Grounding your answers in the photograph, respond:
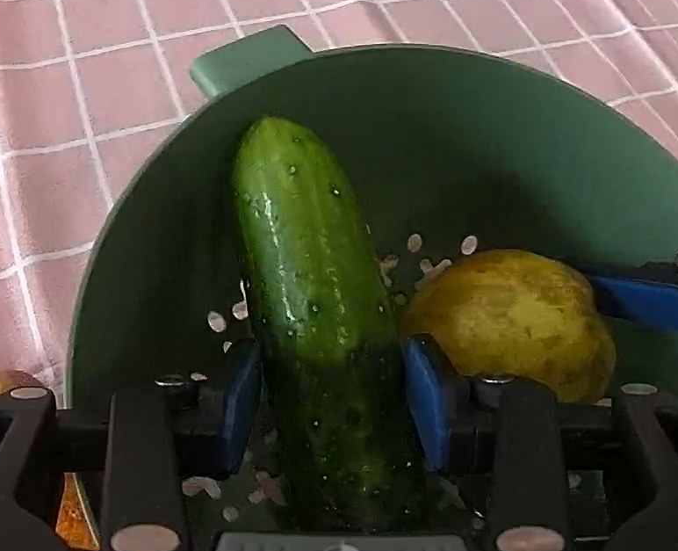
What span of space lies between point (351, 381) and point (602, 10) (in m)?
0.318

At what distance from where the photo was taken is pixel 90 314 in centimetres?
13.1

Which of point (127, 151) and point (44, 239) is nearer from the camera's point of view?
point (44, 239)

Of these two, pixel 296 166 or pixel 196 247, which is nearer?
pixel 296 166

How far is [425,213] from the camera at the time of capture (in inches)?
7.84

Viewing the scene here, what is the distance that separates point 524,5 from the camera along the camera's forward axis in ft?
1.077

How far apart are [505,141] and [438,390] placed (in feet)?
0.334

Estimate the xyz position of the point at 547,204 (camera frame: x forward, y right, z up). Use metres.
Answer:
(0.197, 0.065, 0.021)

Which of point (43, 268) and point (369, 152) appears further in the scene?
point (43, 268)

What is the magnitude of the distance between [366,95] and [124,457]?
0.122 meters

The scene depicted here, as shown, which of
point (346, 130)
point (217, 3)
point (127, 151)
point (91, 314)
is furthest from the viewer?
point (217, 3)

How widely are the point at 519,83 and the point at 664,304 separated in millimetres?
76

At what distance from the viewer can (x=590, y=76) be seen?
0.314m

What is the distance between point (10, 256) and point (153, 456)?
0.159 m

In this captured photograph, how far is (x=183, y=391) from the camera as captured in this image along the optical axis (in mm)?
103

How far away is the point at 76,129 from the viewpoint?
23.3cm

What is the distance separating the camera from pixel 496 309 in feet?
0.574

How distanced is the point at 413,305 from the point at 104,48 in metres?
0.172

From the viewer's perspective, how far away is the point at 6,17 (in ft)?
0.814

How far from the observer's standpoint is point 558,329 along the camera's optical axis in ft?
0.566

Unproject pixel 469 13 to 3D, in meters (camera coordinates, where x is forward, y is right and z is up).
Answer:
(0.314, 0.068, 0.134)

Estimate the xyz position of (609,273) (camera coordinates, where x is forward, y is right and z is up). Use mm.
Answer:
(186, 82, -1)

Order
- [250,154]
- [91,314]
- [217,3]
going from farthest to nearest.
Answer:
[217,3] > [250,154] > [91,314]
